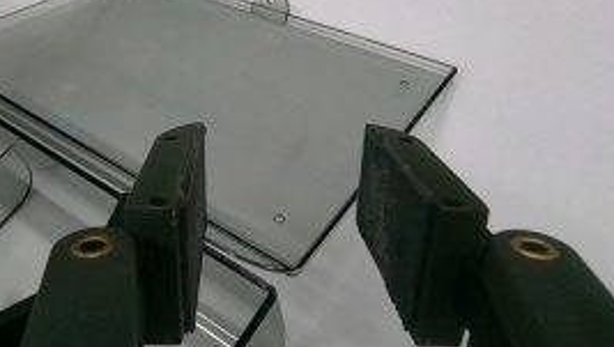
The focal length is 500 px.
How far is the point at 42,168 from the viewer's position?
0.185 m

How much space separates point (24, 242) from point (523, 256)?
173 mm

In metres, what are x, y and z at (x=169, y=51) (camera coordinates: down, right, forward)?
(-0.058, -0.066, 0.231)

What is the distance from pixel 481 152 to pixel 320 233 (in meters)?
0.066

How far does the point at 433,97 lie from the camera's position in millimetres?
203

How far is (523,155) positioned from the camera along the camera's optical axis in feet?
0.615

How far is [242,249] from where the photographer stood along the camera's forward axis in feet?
0.571

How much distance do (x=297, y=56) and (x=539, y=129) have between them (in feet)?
0.327

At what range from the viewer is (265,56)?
0.224m

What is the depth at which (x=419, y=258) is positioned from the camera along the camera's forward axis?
0.260 feet

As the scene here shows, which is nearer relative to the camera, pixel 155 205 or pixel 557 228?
pixel 155 205

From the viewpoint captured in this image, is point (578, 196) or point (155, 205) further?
point (578, 196)

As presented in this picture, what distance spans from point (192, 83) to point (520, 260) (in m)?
0.175

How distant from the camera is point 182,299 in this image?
7.7cm

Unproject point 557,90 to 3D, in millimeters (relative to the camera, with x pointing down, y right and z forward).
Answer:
(-32, 94, 202)

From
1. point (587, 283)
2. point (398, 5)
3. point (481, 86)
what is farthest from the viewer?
point (398, 5)

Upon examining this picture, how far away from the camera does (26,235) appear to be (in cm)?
18.0

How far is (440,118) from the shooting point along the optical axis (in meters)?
0.198

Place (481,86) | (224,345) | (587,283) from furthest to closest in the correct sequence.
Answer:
1. (481,86)
2. (224,345)
3. (587,283)

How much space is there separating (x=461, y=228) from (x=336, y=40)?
0.166 meters

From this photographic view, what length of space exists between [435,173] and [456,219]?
0.036 ft

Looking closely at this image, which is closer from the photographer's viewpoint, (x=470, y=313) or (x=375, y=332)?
(x=470, y=313)

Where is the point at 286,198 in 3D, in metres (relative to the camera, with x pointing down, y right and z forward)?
(0.009, -0.008, 0.183)
